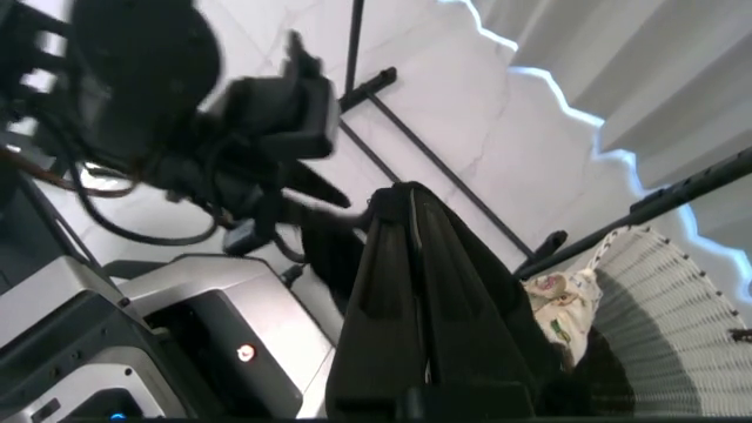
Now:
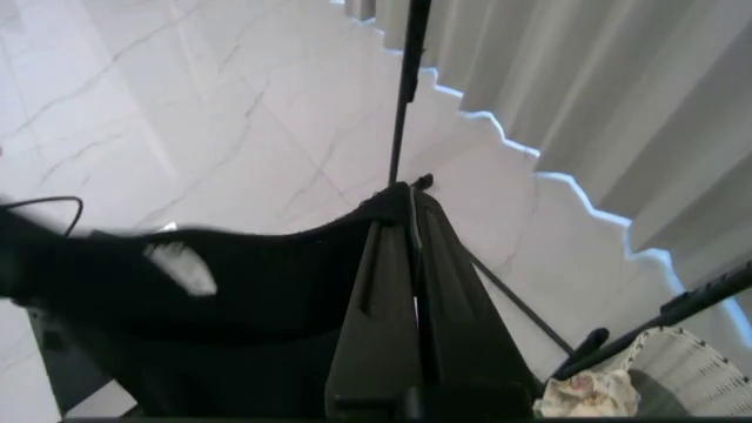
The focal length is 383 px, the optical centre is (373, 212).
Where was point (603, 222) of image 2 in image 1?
[575, 122]
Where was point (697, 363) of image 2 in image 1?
[657, 260]
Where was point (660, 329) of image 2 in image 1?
[629, 228]
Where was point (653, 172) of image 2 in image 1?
[633, 67]
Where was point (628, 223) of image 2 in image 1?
[600, 123]
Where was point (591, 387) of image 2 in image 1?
[562, 287]
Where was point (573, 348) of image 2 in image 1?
[532, 250]
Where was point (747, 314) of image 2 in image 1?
[695, 214]
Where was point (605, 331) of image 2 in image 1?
[564, 234]
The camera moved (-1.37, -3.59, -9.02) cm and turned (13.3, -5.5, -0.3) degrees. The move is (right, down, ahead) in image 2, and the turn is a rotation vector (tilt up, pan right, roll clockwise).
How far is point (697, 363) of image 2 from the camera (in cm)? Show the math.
In image 1: (657, 260)
Lens distortion: small
Without the rotation = (657, 260) rotated by (-13.3, 5.5, 0.3) degrees = (739, 365)
Shift in x = 739 - 697 = 42 px
Pixels from centre = 739 - 373 = 366 px
Depth = (focal length · move right - pixels from centre · move ahead) / shift = (383 · (-1.37) - 366 · (-9.02)) / 42 = (-524.71 - (-3301.32)) / 42 = 2776.61 / 42 = 66.1 cm
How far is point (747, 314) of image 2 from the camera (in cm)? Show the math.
In image 1: (695, 214)
Lens distortion: too large to triangulate
Depth by eye ≈ 109.0 cm
